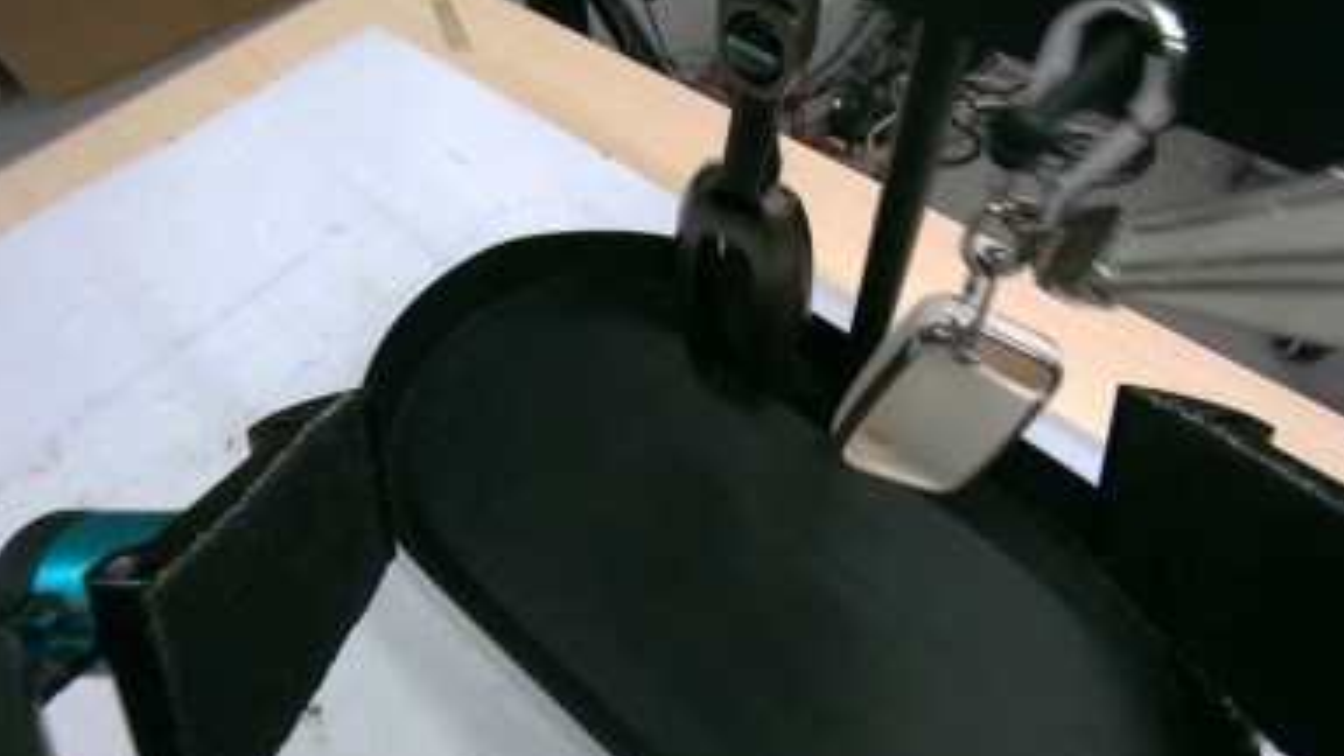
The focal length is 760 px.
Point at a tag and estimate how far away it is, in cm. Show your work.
Position in the image: (953, 386)
Opposite edges: (886, 345), (1003, 450)
Span in pixels = sqrt((1003 - 886)**2 + (450 - 345)**2) = 157 px
True span ~ 3.8 cm
Depth = focal length * true span / span in pixels = 760 * 3.8 / 157 = 18.4 cm
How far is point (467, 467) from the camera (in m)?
0.28
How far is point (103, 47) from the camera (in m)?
1.46
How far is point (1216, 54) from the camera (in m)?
0.11
